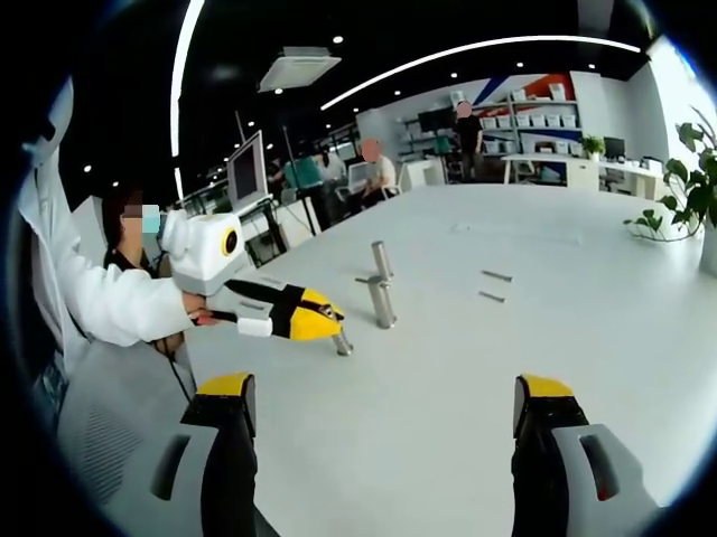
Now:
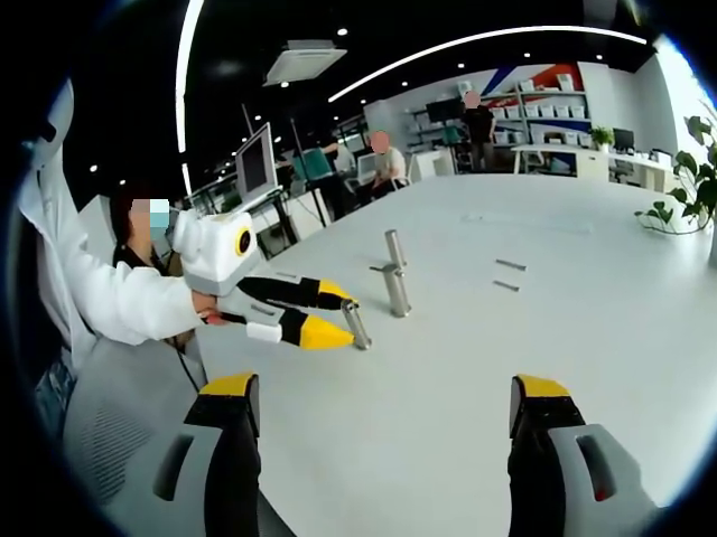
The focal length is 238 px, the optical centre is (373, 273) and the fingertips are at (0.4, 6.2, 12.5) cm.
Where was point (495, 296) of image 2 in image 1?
[482, 306]
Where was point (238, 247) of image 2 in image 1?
[224, 247]
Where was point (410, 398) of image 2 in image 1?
[397, 407]
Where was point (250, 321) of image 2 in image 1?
[240, 317]
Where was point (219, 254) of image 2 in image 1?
[205, 253]
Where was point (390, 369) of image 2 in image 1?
[376, 378]
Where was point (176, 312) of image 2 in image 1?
[166, 312]
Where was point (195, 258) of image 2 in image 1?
[182, 257]
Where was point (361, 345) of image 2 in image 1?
[343, 351]
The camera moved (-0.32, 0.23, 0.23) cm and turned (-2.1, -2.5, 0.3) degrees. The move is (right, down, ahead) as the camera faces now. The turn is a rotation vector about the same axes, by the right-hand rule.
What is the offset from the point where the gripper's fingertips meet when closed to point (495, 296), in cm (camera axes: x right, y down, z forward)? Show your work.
In image 1: (482, 306)
Lens distortion: small
Corrected for the turn = (482, 306) rotated by (2.1, 2.5, -0.3) degrees = (494, 297)
Parallax in x = 494 − 495 = -1 px, too small to triangulate
Estimated depth ≈ 26.1 cm
Right of the camera ≈ 14.8 cm
Down from the camera ≈ 2.8 cm
From the fingertips = (right, down, depth) − fingertips = (14.8, 2.8, 26.1) − (0.4, 6.2, 12.5) = (14.4, -3.4, 13.6) cm
Between the fingers? no
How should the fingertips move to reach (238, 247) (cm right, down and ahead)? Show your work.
In image 1: (224, 247)
Lens distortion: too large to triangulate
Estimated depth ≈ 18.8 cm
Right of the camera ≈ -12.1 cm
Down from the camera ≈ -2.3 cm
From the fingertips = (right, down, depth) − fingertips = (-12.1, -2.3, 18.8) − (0.4, 6.2, 12.5) = (-12.5, -8.5, 6.3) cm
Between the fingers? no
